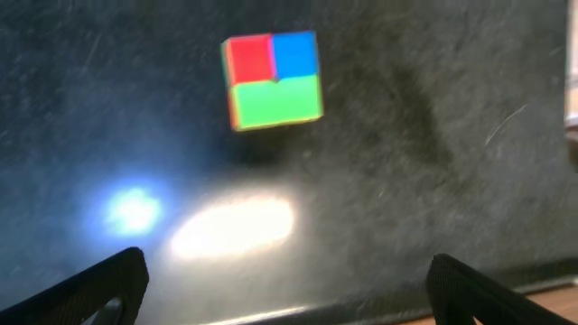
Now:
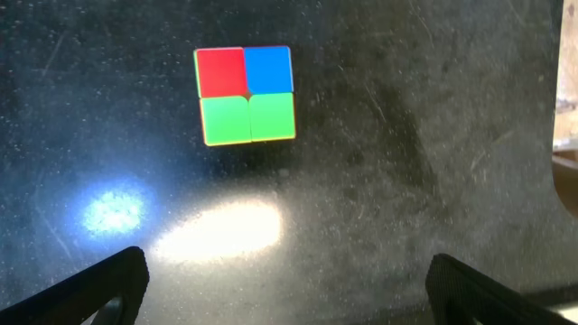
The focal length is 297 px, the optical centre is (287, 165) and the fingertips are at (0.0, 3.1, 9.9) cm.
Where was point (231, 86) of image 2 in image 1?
[261, 71]
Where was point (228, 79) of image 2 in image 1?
[258, 65]
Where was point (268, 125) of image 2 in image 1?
[295, 107]
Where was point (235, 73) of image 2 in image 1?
[264, 59]
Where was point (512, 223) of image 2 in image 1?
[529, 196]
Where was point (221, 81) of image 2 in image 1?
[252, 67]
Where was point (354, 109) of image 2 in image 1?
[371, 91]
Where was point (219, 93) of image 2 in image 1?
[251, 78]
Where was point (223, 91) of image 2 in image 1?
[254, 77]
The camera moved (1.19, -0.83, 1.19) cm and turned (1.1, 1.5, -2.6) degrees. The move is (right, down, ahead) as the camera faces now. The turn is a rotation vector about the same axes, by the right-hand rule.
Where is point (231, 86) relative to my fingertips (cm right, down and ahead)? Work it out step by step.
Same point in image 1: (261, 71)
Lens distortion: small
With the camera's turn undone = (261, 71) rotated by (-1.1, -1.5, 2.6) degrees = (257, 76)
Parallax in x = 257 - 231 = 26 px
Pixels from centre = 257 - 287 = -30 px
Depth = (focal length * move right - pixels from centre * move ahead) / parallax = (297 * 1.19 - (-30) * 1.19) / 26 = (353.43 - (-35.7)) / 26 = 389.13 / 26 = 15.0 cm
Right of the camera = (x - centre x) * depth / focal length = (231 - 287) * 15.0 / 297 = -2.8 cm
Down from the camera = (y - centre y) * depth / focal length = (86 - 165) * 15.0 / 297 = -4.0 cm
From the fingertips = (right, down, depth) - fingertips = (-2.8, -4.0, 15.0) - (0.0, 3.1, 9.9) = (-2.8, -7.1, 5.1) cm
If I closed now, would that point be between the fingertips? no
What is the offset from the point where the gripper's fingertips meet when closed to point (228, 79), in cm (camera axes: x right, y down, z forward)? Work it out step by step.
Same point in image 1: (258, 65)
Lens distortion: small
With the camera's turn undone = (258, 65) rotated by (-1.1, -1.5, 2.6) degrees = (255, 70)
Parallax in x = 255 - 228 = 27 px
Pixels from centre = 255 - 287 = -32 px
Depth = (focal length * move right - pixels from centre * move ahead) / parallax = (297 * 1.19 - (-32) * 1.19) / 27 = (353.43 - (-38.08)) / 27 = 391.51 / 27 = 14.5 cm
Right of the camera = (x - centre x) * depth / focal length = (228 - 287) * 14.5 / 297 = -2.9 cm
Down from the camera = (y - centre y) * depth / focal length = (79 - 165) * 14.5 / 297 = -4.2 cm
From the fingertips = (right, down, depth) - fingertips = (-2.9, -4.2, 14.5) - (0.0, 3.1, 9.9) = (-2.9, -7.3, 4.6) cm
If I closed now, would that point be between the fingertips? no
